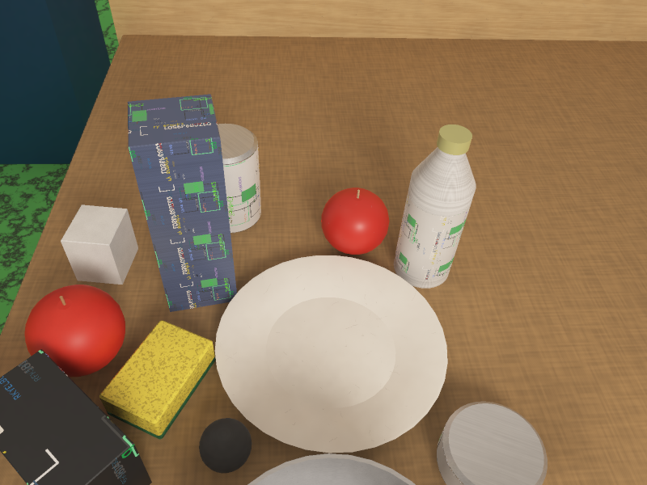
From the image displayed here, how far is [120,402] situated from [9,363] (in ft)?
0.459

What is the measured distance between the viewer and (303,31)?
1.014m

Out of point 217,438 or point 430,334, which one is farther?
point 430,334

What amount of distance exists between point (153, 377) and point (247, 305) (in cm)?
12.1

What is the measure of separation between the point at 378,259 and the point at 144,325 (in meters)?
0.265

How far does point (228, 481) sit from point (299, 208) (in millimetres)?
340

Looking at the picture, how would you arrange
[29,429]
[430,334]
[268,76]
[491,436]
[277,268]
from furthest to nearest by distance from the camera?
[268,76]
[277,268]
[430,334]
[491,436]
[29,429]

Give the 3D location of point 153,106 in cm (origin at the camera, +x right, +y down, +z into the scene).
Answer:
(-14.3, -11.5, 46.2)

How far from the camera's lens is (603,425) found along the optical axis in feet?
1.654

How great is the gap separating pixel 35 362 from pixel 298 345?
0.760ft

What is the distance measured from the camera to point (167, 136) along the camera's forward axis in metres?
0.433

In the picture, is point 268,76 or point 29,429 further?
point 268,76

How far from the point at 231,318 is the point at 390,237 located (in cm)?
22.3

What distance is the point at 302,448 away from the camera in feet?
1.500

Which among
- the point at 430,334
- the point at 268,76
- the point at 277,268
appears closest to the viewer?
the point at 430,334

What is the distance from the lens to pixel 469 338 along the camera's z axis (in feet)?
1.854

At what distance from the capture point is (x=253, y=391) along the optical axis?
498 mm

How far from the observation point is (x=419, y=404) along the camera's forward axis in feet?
1.615

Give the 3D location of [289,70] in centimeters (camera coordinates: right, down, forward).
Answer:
(-5.8, -29.1, 93.1)

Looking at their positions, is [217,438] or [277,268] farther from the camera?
[277,268]

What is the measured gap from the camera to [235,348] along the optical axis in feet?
1.730

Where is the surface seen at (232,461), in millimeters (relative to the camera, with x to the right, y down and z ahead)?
(-72, 174, 435)

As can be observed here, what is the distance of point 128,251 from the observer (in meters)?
0.602
